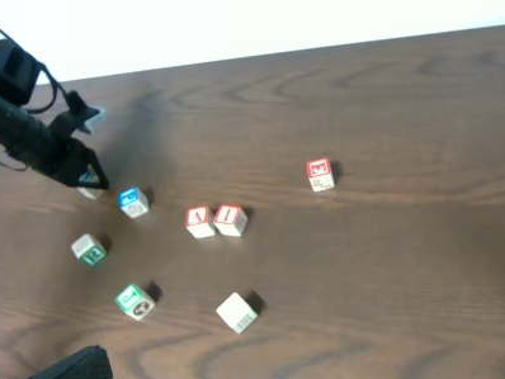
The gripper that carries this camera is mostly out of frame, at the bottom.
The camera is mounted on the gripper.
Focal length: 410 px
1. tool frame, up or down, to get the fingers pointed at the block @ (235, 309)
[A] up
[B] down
B
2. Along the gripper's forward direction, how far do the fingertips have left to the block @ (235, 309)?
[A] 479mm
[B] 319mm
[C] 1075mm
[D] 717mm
B
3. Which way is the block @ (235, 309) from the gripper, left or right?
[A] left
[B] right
A
